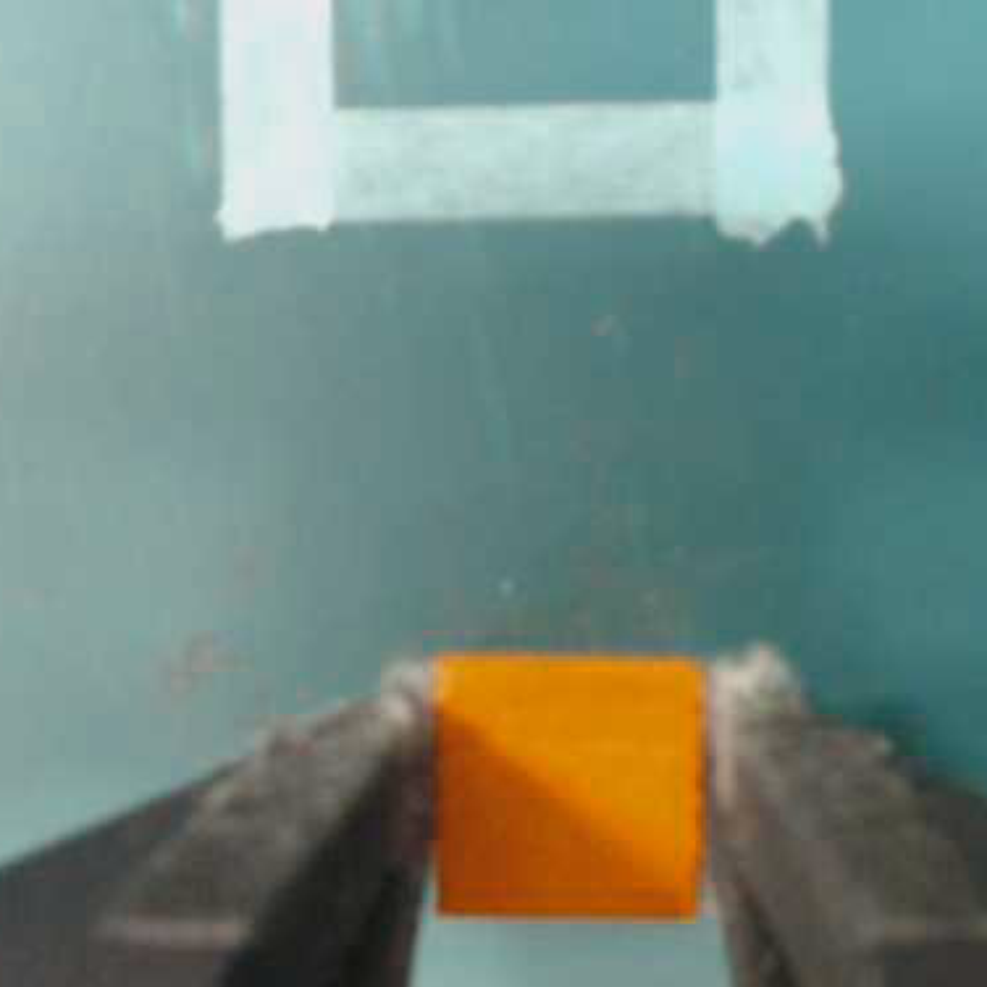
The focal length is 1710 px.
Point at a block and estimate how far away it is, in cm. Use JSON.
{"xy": [568, 786], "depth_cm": 15.3}
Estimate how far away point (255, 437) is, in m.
0.185
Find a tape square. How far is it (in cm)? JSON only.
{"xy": [528, 164], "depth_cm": 18.5}
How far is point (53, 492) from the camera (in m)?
0.185
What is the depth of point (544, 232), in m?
0.185
